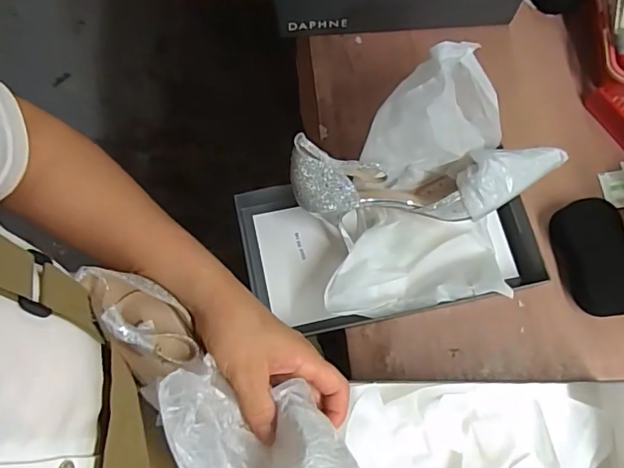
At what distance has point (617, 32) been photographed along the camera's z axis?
58.6cm

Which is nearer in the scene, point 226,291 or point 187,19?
point 226,291

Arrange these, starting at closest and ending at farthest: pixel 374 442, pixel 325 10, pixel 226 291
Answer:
1. pixel 226 291
2. pixel 374 442
3. pixel 325 10

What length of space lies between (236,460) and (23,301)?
18.0 centimetres

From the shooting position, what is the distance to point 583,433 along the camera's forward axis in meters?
0.50

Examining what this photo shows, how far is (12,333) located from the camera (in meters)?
0.25

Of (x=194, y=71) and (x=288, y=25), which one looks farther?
(x=194, y=71)

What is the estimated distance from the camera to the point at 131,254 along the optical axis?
38.6 cm

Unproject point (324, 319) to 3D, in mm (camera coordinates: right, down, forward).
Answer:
(13, 90, 547)

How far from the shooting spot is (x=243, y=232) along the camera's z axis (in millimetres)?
594

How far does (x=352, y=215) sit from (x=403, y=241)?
0.07m

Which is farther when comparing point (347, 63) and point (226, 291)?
point (347, 63)

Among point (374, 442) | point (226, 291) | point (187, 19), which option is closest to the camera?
point (226, 291)

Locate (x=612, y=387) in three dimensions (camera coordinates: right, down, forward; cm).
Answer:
(29.5, 15.1, 51.0)

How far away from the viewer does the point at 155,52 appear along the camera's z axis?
142.6 centimetres

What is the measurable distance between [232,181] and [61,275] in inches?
39.55

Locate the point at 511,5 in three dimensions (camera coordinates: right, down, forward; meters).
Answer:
(0.247, -0.283, 0.642)

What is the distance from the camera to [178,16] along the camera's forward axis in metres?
1.39

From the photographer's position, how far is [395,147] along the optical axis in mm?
517

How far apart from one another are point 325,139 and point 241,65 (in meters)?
0.89

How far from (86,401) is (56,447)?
3.0cm

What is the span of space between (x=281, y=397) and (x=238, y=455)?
0.05 meters

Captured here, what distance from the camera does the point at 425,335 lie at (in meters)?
0.55
